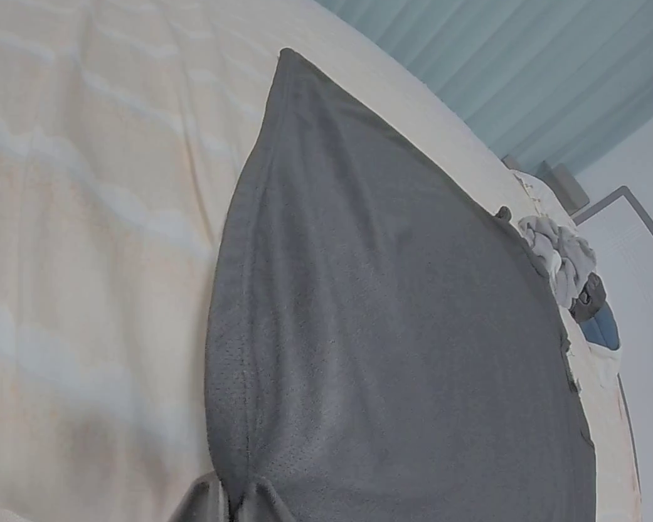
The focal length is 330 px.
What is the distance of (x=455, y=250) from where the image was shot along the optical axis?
33.4 cm

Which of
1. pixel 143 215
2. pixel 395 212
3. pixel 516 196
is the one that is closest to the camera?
pixel 143 215

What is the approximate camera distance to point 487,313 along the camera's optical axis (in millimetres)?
313

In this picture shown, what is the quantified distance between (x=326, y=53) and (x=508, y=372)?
0.502 metres

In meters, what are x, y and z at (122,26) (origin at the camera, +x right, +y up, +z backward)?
(-0.146, 0.199, -0.201)

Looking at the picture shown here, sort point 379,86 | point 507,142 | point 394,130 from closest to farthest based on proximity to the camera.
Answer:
1. point 394,130
2. point 379,86
3. point 507,142

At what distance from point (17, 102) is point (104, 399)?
15.3 cm

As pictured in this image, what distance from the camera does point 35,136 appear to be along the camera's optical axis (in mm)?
105

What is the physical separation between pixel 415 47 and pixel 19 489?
1.876 metres

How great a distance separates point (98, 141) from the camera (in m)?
0.130

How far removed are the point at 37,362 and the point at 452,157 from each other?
67.5cm

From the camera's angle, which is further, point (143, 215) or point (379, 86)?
point (379, 86)

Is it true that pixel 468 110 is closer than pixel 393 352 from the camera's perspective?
No

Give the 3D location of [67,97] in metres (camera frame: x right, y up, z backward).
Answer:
(-0.127, 0.093, -0.128)

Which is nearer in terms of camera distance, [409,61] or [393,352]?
[393,352]

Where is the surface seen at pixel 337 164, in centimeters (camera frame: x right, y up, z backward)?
(1.1, 7.6, -26.2)

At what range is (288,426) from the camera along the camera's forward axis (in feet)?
0.387

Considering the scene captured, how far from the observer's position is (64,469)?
0.212 feet

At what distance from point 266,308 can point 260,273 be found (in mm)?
18

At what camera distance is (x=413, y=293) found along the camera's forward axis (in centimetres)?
23.9

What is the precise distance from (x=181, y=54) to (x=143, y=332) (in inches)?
9.08

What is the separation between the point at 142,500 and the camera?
0.078 meters

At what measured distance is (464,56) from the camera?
4.874ft
